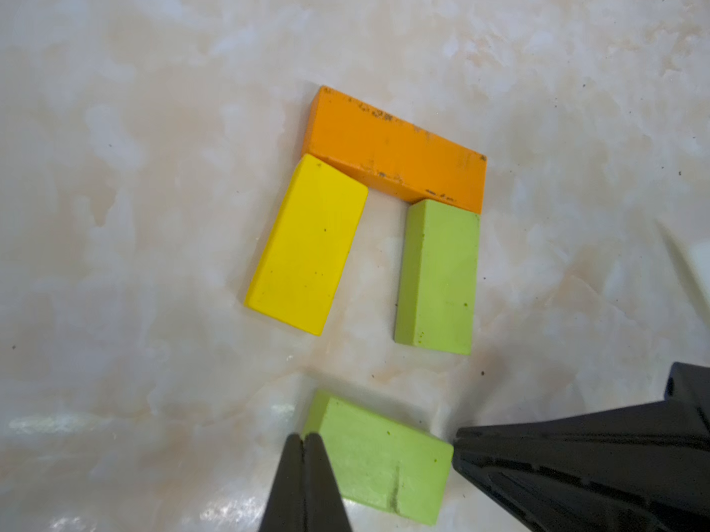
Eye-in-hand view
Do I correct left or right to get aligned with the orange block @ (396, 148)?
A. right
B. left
A.

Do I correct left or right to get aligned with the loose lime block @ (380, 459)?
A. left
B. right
B.

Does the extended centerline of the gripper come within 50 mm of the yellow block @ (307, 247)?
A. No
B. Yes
B.

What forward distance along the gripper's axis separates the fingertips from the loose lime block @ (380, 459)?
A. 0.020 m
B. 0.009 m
A.

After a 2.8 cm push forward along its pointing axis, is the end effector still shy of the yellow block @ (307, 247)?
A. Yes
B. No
A.

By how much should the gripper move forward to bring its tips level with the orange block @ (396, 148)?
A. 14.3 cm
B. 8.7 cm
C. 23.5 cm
B.

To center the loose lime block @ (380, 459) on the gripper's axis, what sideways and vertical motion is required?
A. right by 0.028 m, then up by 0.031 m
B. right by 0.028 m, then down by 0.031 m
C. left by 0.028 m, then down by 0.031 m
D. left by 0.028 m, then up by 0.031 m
B.

